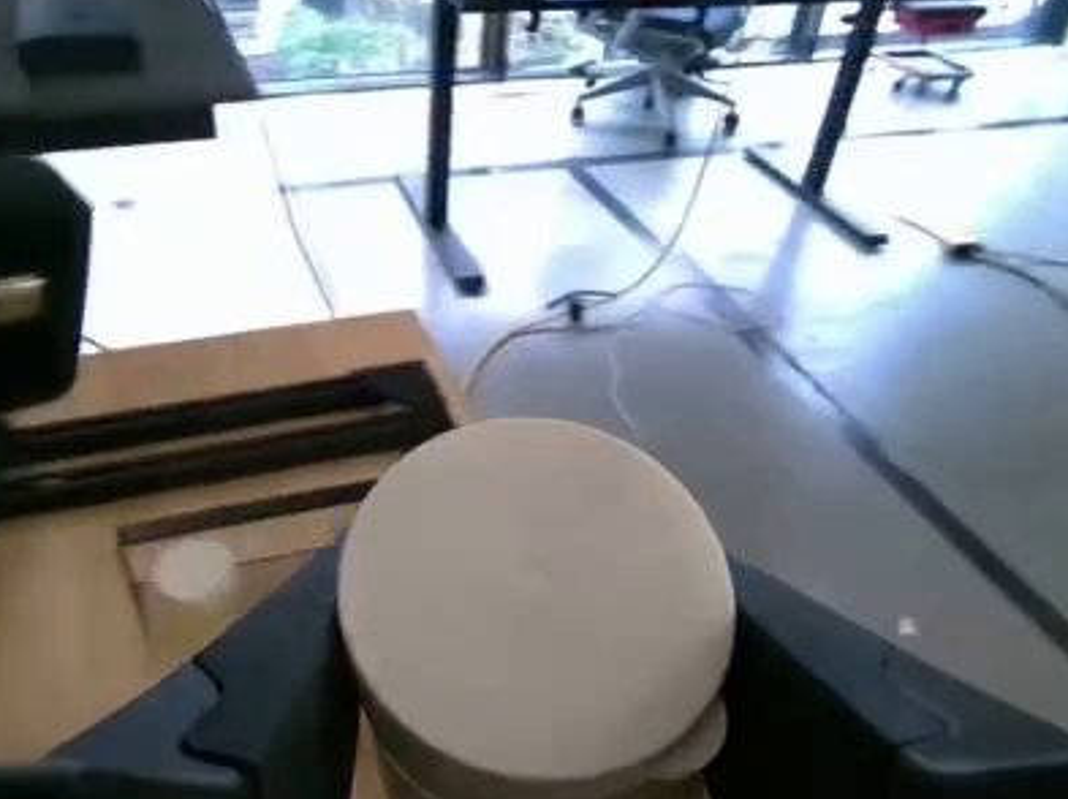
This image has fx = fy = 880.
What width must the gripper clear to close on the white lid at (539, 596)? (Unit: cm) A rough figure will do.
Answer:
around 4 cm
